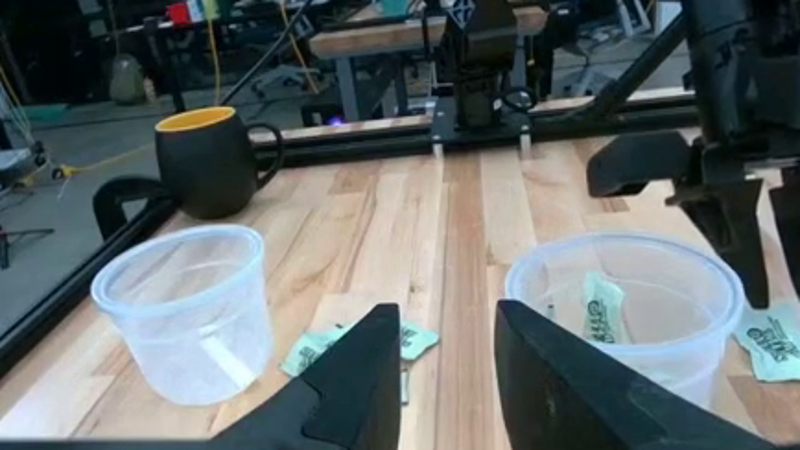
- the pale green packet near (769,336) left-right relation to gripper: Right
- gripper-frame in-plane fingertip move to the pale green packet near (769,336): Right by 21.4 cm, then down by 13.0 cm
